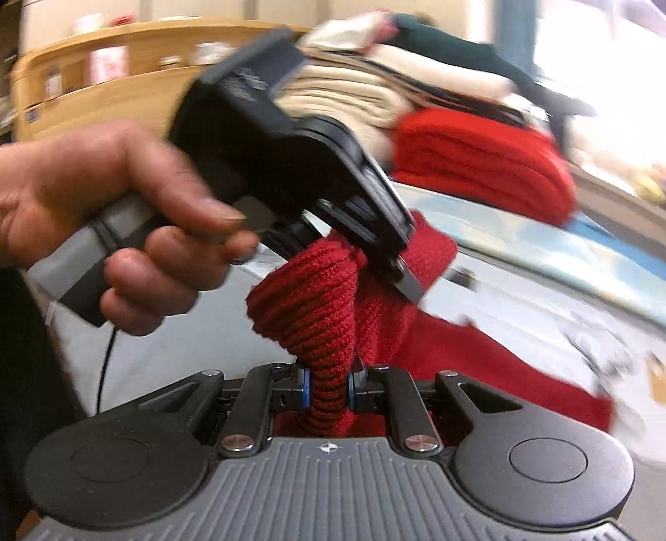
what depth is pixel (530,477) at
Reply in plain English.
=> Close to 0.041 m.
What is the distance between the camera and the wooden headboard located at (104,83)? Reply in plain English.
=> Its depth is about 0.657 m.
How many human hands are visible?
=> There is one human hand visible.
Of pixel (314,368) and pixel (150,76), which has the smaller depth? Reply in plain English.
=> Pixel (314,368) is in front.
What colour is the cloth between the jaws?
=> Dark red.
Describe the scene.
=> A gripper pinches a piece of red ribbed cloth above a pale surface, while a person's hand holds a black and grey handheld device against the cloth. Behind them is a stack of folded fabrics beside a light wooden headboard-like frame. Bright light comes in from a window on the right.
Does the folded red blanket located at (478,158) fall at a range of less than 0.3 m from the camera?
=> No
